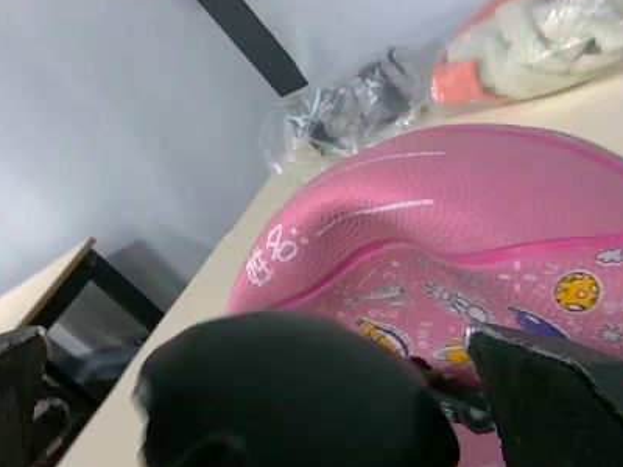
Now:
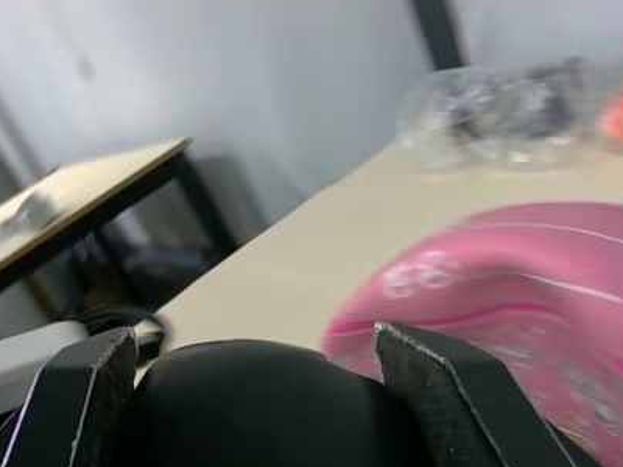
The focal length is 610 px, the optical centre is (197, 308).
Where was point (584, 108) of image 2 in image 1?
[412, 87]
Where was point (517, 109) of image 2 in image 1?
[359, 107]
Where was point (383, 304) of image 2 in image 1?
[255, 292]
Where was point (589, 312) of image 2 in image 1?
[418, 224]
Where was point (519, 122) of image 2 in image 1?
[364, 117]
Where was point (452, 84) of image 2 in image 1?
[298, 104]
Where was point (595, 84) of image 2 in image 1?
[415, 66]
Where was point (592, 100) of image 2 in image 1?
[416, 79]
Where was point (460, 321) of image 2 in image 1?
[325, 283]
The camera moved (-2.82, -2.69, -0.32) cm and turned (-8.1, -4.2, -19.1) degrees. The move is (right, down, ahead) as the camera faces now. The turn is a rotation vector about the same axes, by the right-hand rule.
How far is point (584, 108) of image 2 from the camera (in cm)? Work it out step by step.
In image 1: (412, 87)
Lens distortion: too large to triangulate
Depth by eye ≈ 56.9 cm
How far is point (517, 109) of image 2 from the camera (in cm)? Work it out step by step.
In image 1: (359, 107)
Lens distortion: small
Corrected for the turn = (359, 107) rotated by (8.1, 4.2, 19.1) degrees = (494, 80)
Parallax in y = 80 - 109 = -29 px
Pixels from centre = 80 - 308 = -228 px
Depth = (focal length · move down - pixels from centre · move ahead) / parallax = (610 · (-2.69) - (-228) · (-0.32)) / (-29) = (-1640.9 - 72.96) / (-29) = -1713.86 / (-29) = 59.1 cm
